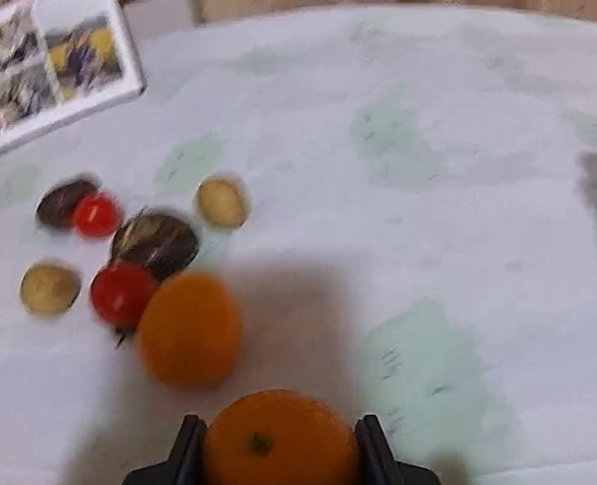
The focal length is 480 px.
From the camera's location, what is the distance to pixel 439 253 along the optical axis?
7.62 inches

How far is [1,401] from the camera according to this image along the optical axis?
6.48 inches

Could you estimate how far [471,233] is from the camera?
0.201 metres

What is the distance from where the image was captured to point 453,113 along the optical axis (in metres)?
0.293

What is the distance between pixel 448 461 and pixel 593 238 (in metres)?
0.131

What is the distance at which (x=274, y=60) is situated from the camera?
415mm

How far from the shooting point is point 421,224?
0.210 meters

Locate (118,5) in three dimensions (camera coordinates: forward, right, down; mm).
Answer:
(390, -165, -232)

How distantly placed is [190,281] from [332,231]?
78 millimetres

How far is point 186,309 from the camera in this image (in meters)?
0.151

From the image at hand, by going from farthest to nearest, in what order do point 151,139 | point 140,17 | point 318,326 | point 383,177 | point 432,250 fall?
point 140,17 → point 151,139 → point 383,177 → point 432,250 → point 318,326

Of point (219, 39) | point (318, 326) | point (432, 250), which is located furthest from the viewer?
point (219, 39)

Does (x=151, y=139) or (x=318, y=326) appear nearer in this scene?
(x=318, y=326)

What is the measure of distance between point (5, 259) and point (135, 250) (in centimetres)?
11.6

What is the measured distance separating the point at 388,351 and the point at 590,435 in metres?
0.076

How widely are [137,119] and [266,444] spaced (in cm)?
33.5

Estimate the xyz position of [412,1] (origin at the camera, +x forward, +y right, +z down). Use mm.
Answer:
(651, 175, -376)

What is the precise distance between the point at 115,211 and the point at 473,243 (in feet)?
0.585

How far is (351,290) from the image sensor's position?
18.4 centimetres

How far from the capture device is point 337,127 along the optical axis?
11.56 inches

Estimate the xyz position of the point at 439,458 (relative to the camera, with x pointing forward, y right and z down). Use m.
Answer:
(0.127, 0.043, 0.063)

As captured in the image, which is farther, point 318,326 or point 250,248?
point 250,248

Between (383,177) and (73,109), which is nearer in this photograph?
(383,177)
